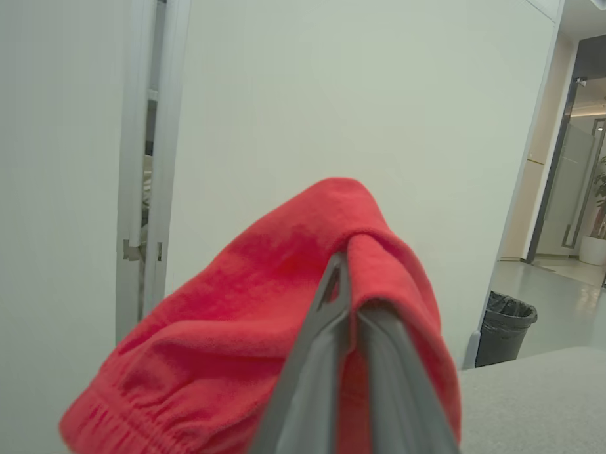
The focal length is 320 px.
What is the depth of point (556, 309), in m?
2.363
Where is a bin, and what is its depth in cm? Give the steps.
Location: (503, 328)
Edge pixels: (481, 328), (523, 339)
Span in pixels = √((523 − 481)² + (339 − 328)²) = 43 px
True span ≈ 15.5 cm
Distance from the camera = focal length × true span ÷ span in pixels = 320 × 15.5 ÷ 43 = 115.3 cm
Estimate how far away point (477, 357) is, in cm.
115.4
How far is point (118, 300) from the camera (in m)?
0.579
